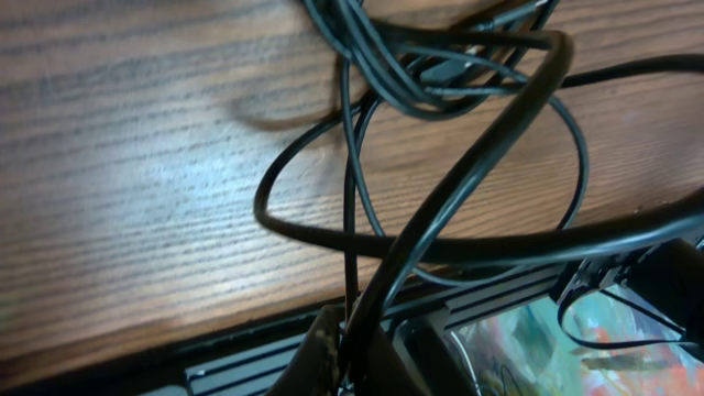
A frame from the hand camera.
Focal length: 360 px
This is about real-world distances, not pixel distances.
Between point <212, 190> and point <385, 131>, the distance is 86 millimetres.
The additional distance from the camera to point <385, 131>, beyond point <411, 243>, is 109 millimetres.
The z-distance from the camera to point <435, 343> is 247 millimetres.
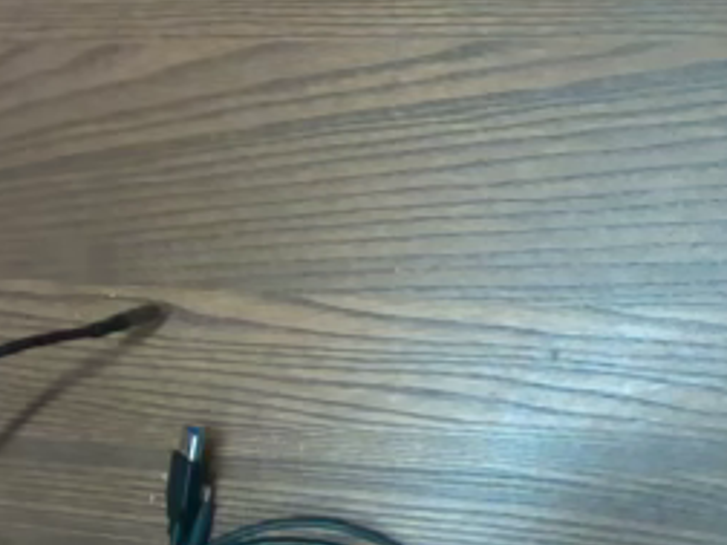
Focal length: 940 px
Between point <526, 59> and point <263, 27>, the distance is 127 millimetres.
The z-distance from the camera to point <641, 99> is 402 millimetres.
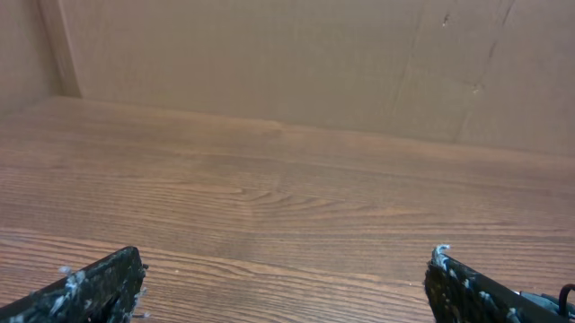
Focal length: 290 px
Between point <498, 117> and point <243, 144>, the distance is 511 millimetres.
The z-distance from the camera to point <395, 91> is 576 millimetres.
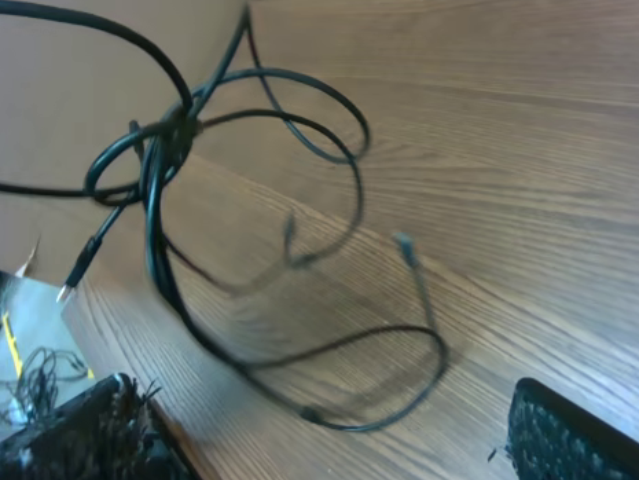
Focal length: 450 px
Between point <268, 161> and point <566, 136>, the distance is 439 millimetres.
The z-distance from the camera to point <50, 388> is 2620 millimetres.
